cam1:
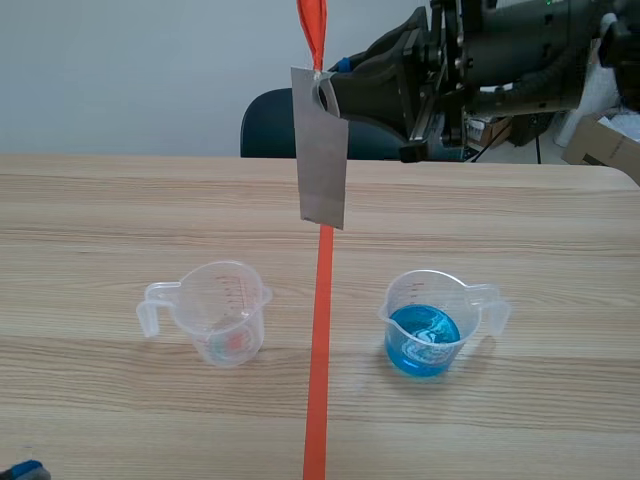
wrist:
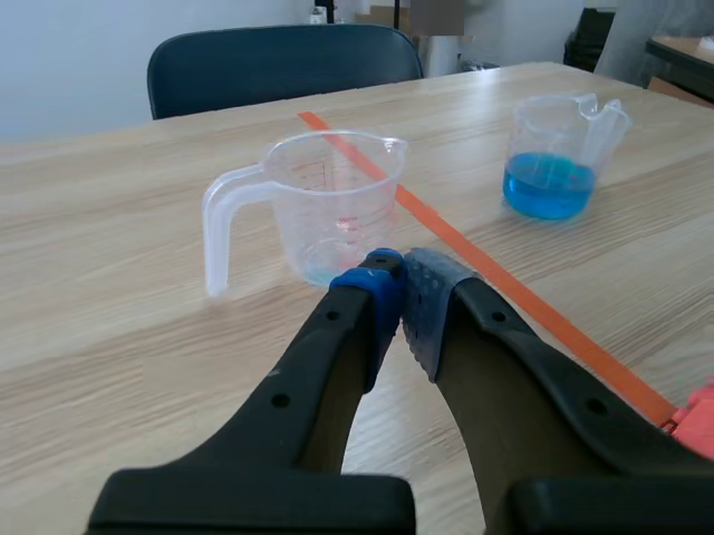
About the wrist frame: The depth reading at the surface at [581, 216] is 40.0 centimetres.
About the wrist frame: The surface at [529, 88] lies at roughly 70.5 centimetres from the camera.
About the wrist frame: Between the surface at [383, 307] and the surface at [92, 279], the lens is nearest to the surface at [383, 307].
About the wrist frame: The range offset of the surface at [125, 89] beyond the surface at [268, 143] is 88.9 centimetres.
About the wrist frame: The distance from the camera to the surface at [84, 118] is 138.4 centimetres.
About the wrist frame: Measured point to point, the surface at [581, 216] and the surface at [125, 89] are 150.4 centimetres apart.
